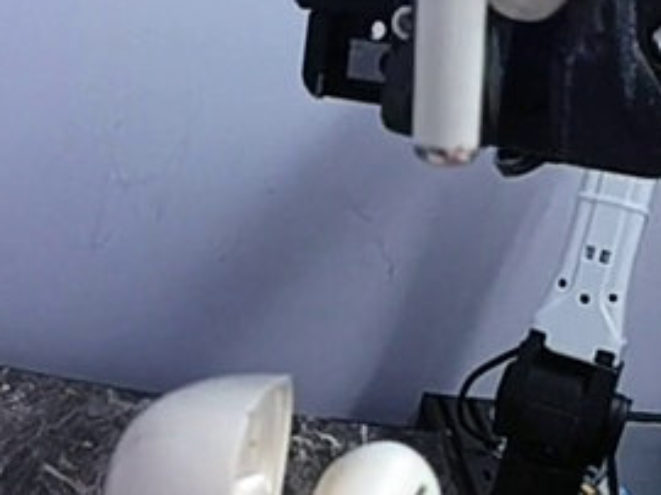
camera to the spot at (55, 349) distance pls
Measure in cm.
About 76.3 cm.
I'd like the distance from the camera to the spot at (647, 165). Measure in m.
Depth: 0.142 m.
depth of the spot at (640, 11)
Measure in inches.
Maybe 5.1 in.
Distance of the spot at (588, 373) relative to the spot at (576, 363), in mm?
Somewhere around 11 mm.
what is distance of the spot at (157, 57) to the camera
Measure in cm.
I'd estimate 70.4 cm.
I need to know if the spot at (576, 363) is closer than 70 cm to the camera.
yep
